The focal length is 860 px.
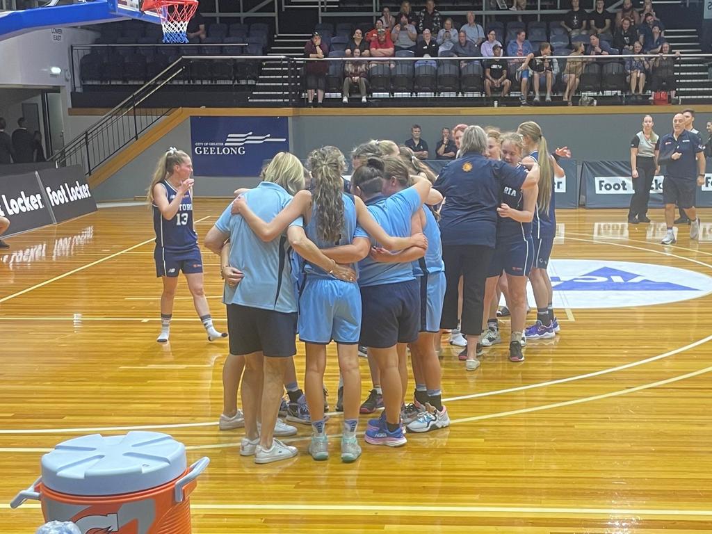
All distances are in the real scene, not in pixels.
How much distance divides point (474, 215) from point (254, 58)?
46.8 feet

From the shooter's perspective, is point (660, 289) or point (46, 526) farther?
point (660, 289)

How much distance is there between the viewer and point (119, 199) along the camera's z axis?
66.6ft

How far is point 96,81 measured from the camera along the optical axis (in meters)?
21.0

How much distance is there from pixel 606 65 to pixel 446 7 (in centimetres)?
616

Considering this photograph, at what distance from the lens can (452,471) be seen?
4734 millimetres

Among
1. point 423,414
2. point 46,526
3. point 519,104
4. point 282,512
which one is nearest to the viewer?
point 46,526

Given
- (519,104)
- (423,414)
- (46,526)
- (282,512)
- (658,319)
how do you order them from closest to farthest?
(46,526) → (282,512) → (423,414) → (658,319) → (519,104)

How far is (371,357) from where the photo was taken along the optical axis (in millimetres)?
5930

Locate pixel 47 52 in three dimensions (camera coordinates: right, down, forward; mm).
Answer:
(-7055, -4908, 19703)

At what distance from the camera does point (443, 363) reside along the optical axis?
6883 mm

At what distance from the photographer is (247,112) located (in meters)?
19.5

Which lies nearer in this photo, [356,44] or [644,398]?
[644,398]

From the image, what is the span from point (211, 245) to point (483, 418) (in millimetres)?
2094

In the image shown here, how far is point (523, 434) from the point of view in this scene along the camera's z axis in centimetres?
528

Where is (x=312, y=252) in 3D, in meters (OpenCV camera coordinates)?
(-0.23, -0.08, 4.53)

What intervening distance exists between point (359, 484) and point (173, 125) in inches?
646

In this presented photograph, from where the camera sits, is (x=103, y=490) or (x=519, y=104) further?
(x=519, y=104)

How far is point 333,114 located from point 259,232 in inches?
597

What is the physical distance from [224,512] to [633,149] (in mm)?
11717

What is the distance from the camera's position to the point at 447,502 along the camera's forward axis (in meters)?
4.34

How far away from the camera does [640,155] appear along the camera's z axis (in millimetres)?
14711

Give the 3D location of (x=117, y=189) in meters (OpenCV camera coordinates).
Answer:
(-5.61, -1.82, 20.23)
